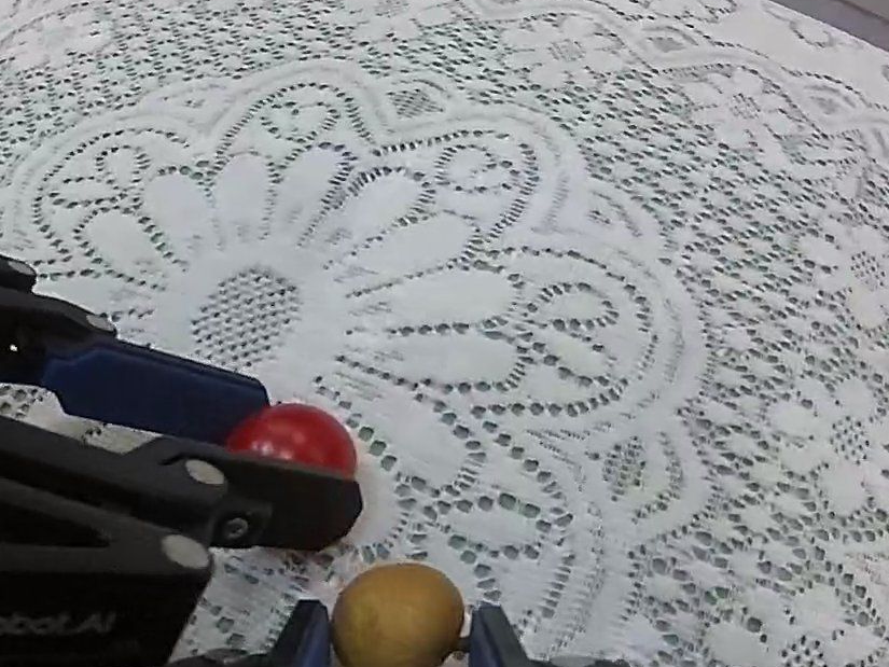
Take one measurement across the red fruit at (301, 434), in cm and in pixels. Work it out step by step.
Physical size ≈ 2.7 cm
Edges: (243, 421), (354, 446)
Apparent size = √((354 − 243)² + (446 − 421)²) = 114 px
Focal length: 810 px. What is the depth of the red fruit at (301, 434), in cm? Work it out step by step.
Distance = focal length × physical size / apparent size = 810 × 2.7 / 114 = 19.2 cm
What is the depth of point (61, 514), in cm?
9.6
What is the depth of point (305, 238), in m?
0.241
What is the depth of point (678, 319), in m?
0.231
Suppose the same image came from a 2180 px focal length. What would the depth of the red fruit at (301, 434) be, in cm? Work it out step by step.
Distance = focal length × physical size / apparent size = 2180 × 2.7 / 114 = 51.6 cm
